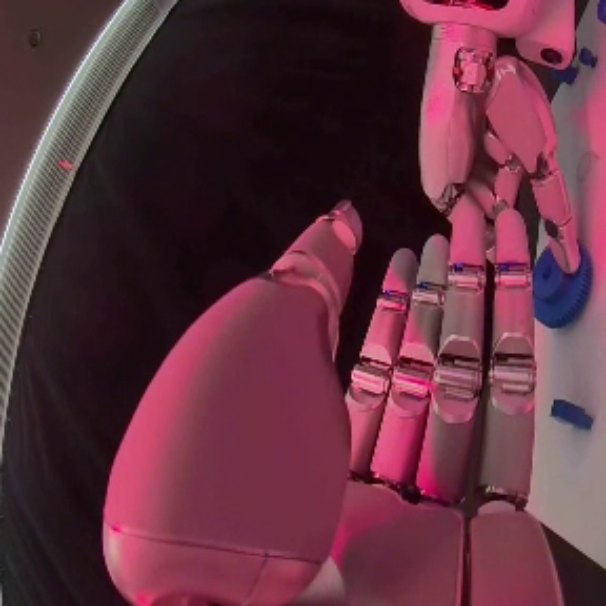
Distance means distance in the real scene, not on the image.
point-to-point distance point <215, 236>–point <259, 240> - 12 centimeters.
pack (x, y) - Not visible.
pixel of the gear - <560, 293>
